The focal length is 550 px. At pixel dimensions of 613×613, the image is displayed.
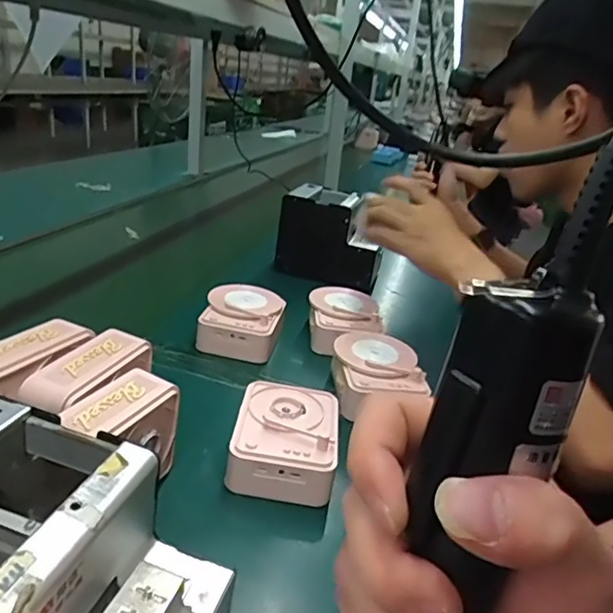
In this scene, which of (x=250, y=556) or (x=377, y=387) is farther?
(x=377, y=387)

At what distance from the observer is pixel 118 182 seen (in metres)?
1.50

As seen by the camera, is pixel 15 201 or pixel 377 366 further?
pixel 15 201

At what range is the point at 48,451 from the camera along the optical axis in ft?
1.07

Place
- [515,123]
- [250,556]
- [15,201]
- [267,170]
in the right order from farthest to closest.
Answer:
[267,170]
[15,201]
[515,123]
[250,556]

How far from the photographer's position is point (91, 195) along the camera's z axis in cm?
144.8

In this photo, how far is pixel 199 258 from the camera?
5.667 feet

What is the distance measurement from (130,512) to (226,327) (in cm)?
37.8

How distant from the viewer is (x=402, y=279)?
100.6 centimetres

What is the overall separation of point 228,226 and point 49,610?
1.52 metres

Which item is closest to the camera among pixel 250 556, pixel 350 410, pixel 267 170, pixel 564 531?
pixel 564 531

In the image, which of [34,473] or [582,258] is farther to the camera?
[34,473]

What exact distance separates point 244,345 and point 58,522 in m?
0.45

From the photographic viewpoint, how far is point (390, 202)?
66.1cm

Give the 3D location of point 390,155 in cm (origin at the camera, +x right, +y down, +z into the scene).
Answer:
(38.5, -69.5, 254.9)

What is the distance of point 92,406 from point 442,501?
1.088 ft

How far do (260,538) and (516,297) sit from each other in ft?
1.25

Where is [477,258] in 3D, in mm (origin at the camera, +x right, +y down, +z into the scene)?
(195, -55, 630)

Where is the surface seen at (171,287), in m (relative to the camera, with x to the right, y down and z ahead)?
(-0.415, -0.058, 1.703)

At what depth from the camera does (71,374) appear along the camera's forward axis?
45.2 centimetres

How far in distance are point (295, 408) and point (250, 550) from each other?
0.474 feet

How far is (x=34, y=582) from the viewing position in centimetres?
22.8

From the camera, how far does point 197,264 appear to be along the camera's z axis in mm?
1728
